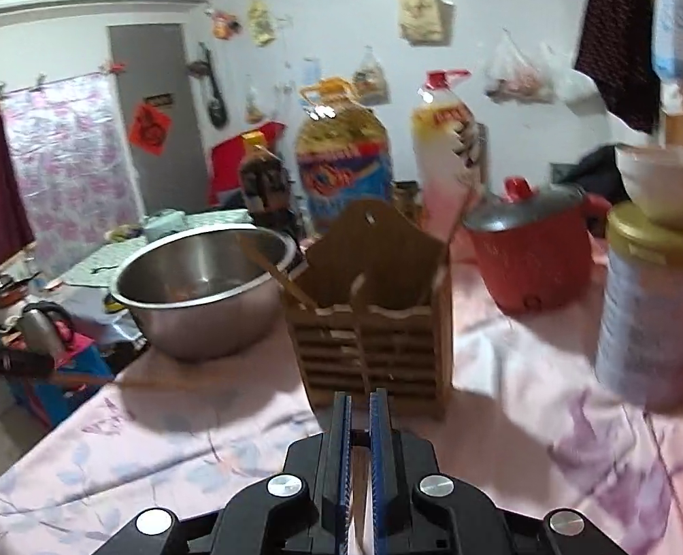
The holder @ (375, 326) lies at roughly 35 cm from the camera.
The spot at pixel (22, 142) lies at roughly 183 cm from the camera.
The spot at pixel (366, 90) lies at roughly 258 cm from the camera.
